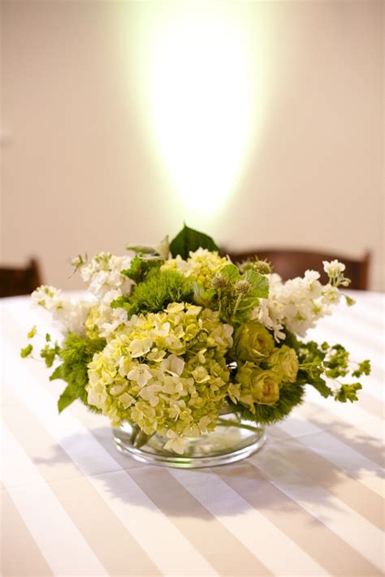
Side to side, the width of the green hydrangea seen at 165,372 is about 0.146 m.
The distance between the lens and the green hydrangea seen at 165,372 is 1.169 m.
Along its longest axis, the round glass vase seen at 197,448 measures 0.175 m.
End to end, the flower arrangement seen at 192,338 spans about 0.383 m.
